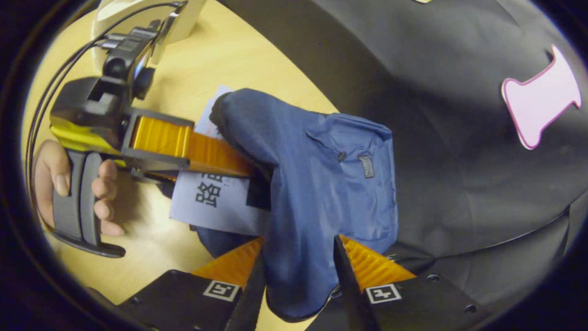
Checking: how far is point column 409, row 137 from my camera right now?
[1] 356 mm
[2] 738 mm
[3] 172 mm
1

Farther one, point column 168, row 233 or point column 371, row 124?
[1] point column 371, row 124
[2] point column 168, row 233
1

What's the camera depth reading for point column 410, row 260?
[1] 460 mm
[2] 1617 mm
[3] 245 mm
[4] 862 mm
1

